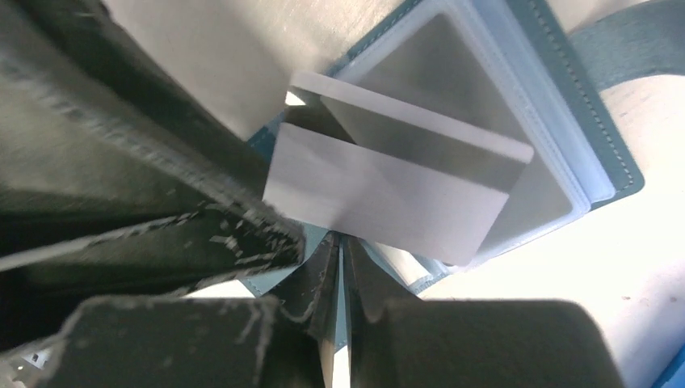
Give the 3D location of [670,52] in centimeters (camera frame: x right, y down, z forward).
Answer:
(10.4, -4.3, 10.7)

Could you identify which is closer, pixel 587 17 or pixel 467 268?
pixel 587 17

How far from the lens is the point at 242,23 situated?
0.129 meters

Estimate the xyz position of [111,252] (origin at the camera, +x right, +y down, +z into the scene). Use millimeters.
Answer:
(-58, 15, 86)

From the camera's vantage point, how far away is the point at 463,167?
128 mm

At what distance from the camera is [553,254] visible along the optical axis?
0.484ft

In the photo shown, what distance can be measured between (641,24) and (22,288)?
185 millimetres

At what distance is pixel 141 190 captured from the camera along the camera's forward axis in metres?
0.082

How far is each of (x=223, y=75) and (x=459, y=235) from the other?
11.6 centimetres

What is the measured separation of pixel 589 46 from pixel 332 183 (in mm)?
98

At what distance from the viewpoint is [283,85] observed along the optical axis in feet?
0.450

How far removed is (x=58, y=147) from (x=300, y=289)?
0.060 metres

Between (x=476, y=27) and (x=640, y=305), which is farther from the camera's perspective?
(x=640, y=305)

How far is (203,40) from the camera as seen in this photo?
13.5 centimetres

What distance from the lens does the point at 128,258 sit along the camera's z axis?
8.9 cm

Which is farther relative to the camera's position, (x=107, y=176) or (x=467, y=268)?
(x=467, y=268)

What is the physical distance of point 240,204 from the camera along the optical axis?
0.091 metres
